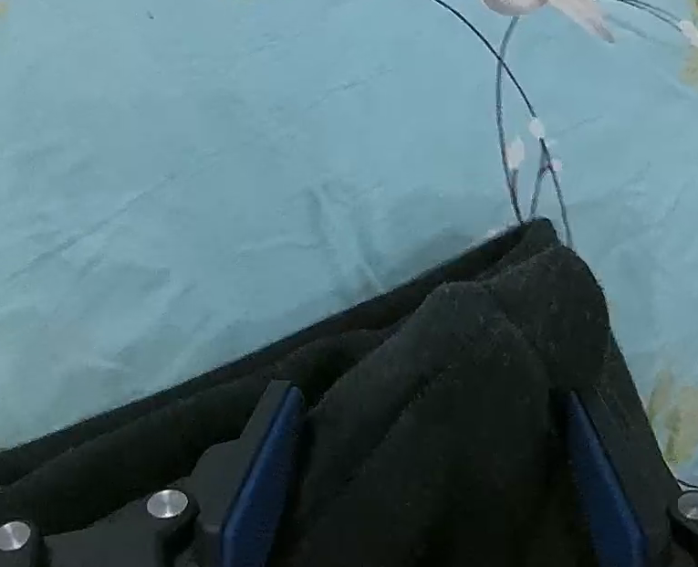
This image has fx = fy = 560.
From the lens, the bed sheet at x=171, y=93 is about 6.9in away.
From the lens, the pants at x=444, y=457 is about 4.3in away.
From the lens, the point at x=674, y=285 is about 8.2in away.
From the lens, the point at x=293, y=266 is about 6.8in away.
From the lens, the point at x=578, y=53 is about 8.7in away.
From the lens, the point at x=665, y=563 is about 2.5in away.
